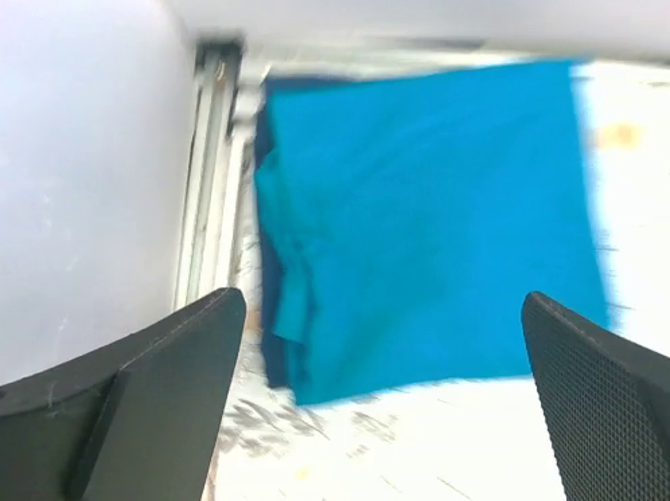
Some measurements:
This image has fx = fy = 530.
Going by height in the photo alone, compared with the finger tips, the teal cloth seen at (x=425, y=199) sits higher.
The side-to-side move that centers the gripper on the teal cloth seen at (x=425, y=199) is 2.7 cm to the right.
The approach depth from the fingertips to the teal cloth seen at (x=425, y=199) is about 15.1 cm.
